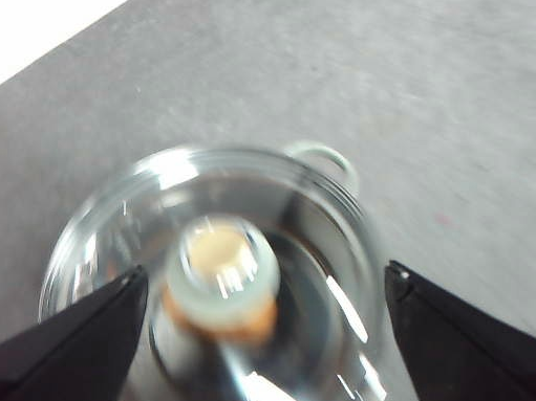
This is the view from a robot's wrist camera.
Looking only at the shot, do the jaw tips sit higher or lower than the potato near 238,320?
higher
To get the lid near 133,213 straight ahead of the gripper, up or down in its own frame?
down
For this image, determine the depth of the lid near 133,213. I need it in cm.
36 centimetres
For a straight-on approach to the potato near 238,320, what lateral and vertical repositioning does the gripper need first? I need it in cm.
2 centimetres to the left; 11 centimetres down
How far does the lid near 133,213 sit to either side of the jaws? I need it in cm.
10 centimetres to the left
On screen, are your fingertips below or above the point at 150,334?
above
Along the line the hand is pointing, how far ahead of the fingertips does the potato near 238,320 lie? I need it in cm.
13 centimetres
